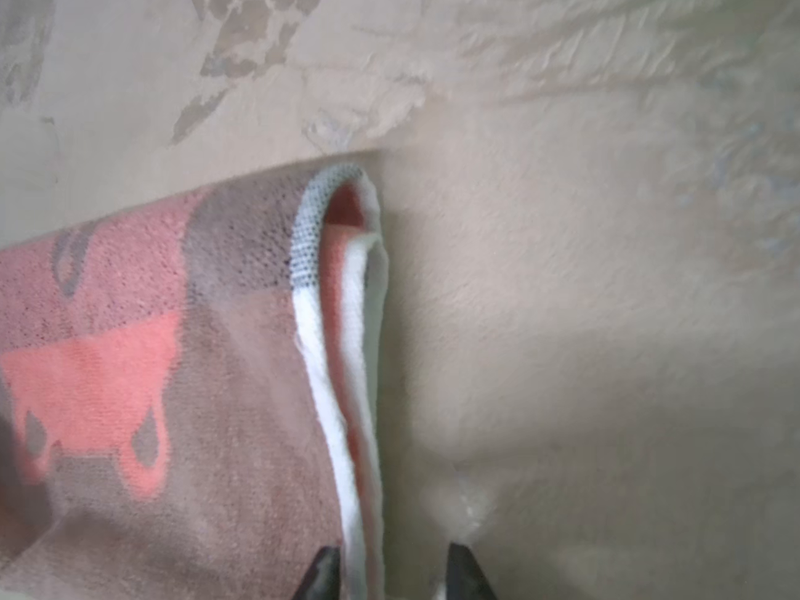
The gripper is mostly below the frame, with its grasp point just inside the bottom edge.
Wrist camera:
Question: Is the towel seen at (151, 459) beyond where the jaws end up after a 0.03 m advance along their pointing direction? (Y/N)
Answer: Y

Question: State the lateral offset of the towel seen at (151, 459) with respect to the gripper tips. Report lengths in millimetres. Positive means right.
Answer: -81

